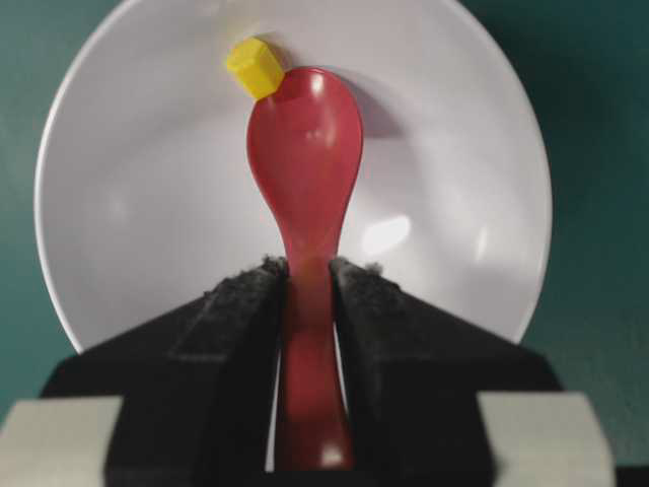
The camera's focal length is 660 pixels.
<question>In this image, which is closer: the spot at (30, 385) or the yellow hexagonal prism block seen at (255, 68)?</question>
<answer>the yellow hexagonal prism block seen at (255, 68)</answer>
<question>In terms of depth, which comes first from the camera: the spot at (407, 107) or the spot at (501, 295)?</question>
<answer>the spot at (501, 295)</answer>
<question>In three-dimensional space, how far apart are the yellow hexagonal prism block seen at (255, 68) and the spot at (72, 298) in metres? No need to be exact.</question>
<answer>0.09 meters</answer>
